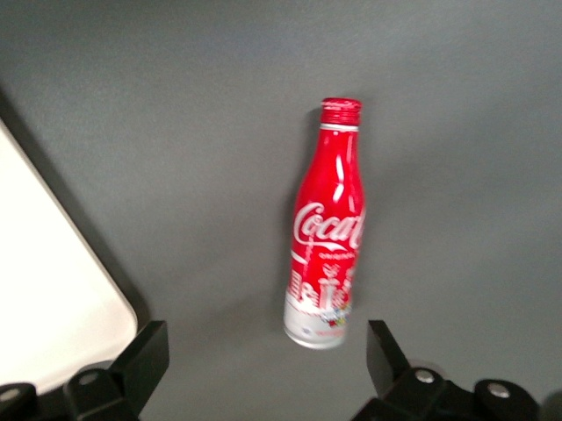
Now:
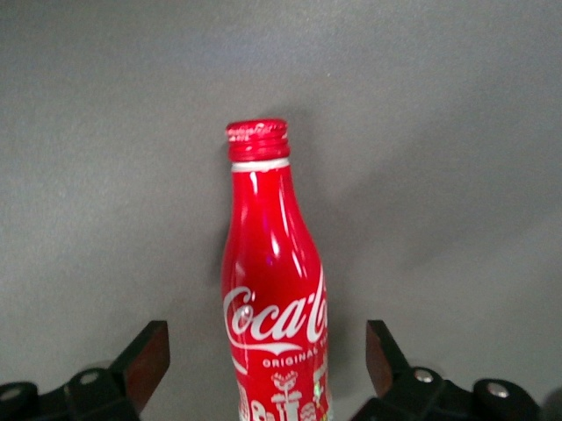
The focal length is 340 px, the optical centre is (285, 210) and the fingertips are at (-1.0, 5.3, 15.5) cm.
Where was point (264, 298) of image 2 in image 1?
[330, 211]
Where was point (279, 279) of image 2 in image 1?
[341, 201]
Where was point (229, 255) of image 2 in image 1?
[308, 182]
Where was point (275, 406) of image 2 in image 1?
[319, 286]
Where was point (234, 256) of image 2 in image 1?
[313, 182]
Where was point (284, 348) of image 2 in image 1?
[335, 247]
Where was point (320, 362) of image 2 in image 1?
[353, 265]
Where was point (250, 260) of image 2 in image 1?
[325, 186]
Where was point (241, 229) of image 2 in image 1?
[321, 166]
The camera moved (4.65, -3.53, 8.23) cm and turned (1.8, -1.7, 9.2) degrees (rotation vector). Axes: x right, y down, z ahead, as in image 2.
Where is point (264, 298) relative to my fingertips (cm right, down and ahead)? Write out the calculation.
Same point in image 1: (330, 211)
Lens distortion: small
Without the rotation = (330, 211) rotated by (-1.8, 1.7, -9.2) degrees = (341, 214)
Shift in y = 214 - 298 = -84 px
Pixels from centre = 214 - 210 = 4 px
Depth = (focal length × move down - pixels from centre × move ahead) / shift = (340 × (-3.53) - 4 × 8.23) / (-84) = (-1200.2 - 32.92) / (-84) = -1233.12 / (-84) = 14.7 cm
Right of the camera = (x - centre x) × depth / focal length = (264 - 285) × 14.7 / 340 = -0.9 cm
Down from the camera = (y - centre y) × depth / focal length = (298 - 210) × 14.7 / 340 = 3.8 cm
From the fingertips = (right, down, depth) - fingertips = (-0.9, 3.8, 14.7) - (-1.0, 5.3, 15.5) = (0.1, -1.5, -0.8) cm
If I closed now, would that point be between the fingertips? maybe
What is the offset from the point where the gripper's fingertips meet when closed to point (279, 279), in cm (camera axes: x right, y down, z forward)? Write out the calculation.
Same point in image 1: (341, 201)
Lens distortion: small
Without the rotation = (341, 201) rotated by (-1.8, 1.7, -9.2) degrees = (350, 202)
Shift in y = 202 - 279 = -77 px
Pixels from centre = 202 - 210 = -8 px
Depth = (focal length × move down - pixels from centre × move ahead) / shift = (340 × (-3.53) - (-8) × 8.23) / (-77) = (-1200.2 - (-65.84)) / (-77) = -1134.36 / (-77) = 14.7 cm
Right of the camera = (x - centre x) × depth / focal length = (279 - 285) × 14.7 / 340 = -0.3 cm
Down from the camera = (y - centre y) × depth / focal length = (279 - 210) × 14.7 / 340 = 3.0 cm
From the fingertips = (right, down, depth) - fingertips = (-0.3, 3.0, 14.7) - (-1.0, 5.3, 15.5) = (0.7, -2.3, -0.8) cm
If I closed now, would that point be between the fingertips? no
